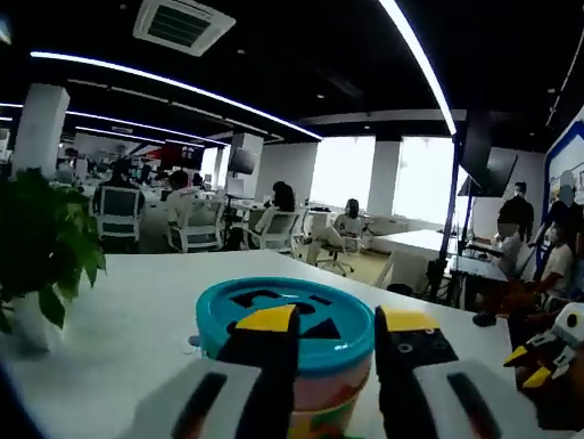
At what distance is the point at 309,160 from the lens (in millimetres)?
5830

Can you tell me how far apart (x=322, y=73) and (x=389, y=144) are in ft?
7.951

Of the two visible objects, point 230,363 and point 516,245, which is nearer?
point 230,363

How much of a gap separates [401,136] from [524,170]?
275.8cm

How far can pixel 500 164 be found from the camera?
3.998 ft

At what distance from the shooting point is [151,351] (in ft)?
1.152

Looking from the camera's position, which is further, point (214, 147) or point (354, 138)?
point (214, 147)

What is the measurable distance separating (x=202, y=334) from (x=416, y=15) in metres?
2.483

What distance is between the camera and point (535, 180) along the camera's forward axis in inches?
102.52

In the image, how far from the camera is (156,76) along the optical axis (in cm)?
276.7

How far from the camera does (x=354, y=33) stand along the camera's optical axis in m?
1.939

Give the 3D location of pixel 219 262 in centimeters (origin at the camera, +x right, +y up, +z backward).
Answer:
(-30.4, -17.9, -94.9)

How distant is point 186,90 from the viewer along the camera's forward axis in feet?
13.001

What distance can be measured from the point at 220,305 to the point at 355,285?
0.738 meters

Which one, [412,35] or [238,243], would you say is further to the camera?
[238,243]

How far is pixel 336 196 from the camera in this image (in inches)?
215.06

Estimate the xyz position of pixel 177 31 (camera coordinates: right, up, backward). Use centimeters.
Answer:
(-124.3, 176.8, -160.9)
